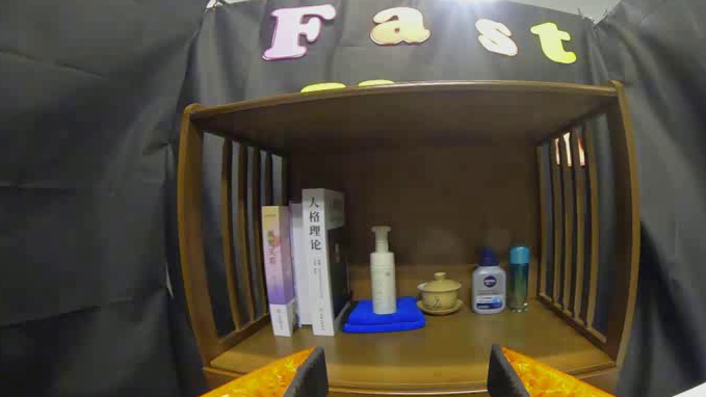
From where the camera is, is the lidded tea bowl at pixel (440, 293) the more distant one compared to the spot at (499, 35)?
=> nope
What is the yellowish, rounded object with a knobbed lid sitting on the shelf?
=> A lidded tea bowl
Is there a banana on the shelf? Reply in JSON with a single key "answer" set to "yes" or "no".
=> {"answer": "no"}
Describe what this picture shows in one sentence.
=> A wooden shelf against dark cloth holds books, a white pump bottle on a folded blue cloth, a lidded tea bowl and two other bottles, with colorful letters above and gripper fingers at the bottom edge.
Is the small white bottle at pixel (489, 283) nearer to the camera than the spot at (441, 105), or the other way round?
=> the spot at (441, 105)
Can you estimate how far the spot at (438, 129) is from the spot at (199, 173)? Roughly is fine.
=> 0.36 m
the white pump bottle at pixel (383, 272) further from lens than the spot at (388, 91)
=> yep
